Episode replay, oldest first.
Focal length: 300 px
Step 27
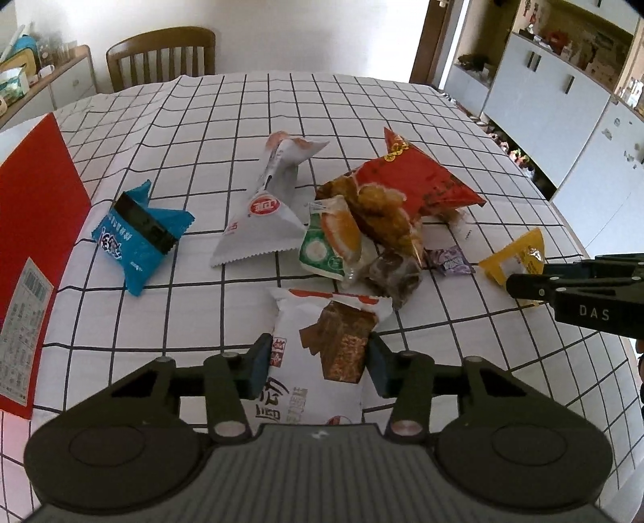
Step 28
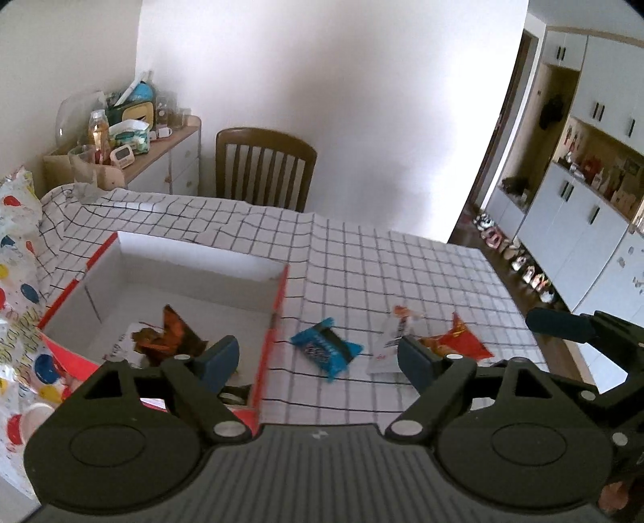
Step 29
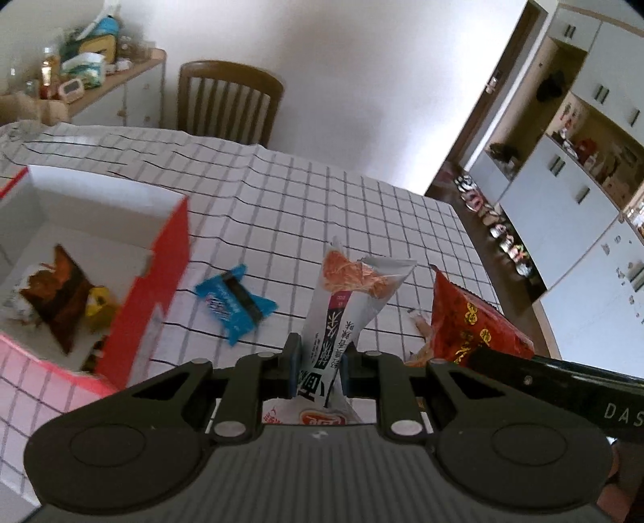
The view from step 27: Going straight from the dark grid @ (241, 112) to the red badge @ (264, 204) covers 22.9cm.
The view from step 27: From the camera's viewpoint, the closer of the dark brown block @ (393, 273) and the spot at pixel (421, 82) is the dark brown block @ (393, 273).
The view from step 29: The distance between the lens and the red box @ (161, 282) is 27.2cm.
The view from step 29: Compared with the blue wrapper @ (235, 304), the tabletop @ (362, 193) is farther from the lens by 27.1cm.
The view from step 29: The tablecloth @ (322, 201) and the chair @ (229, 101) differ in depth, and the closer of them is the tablecloth.
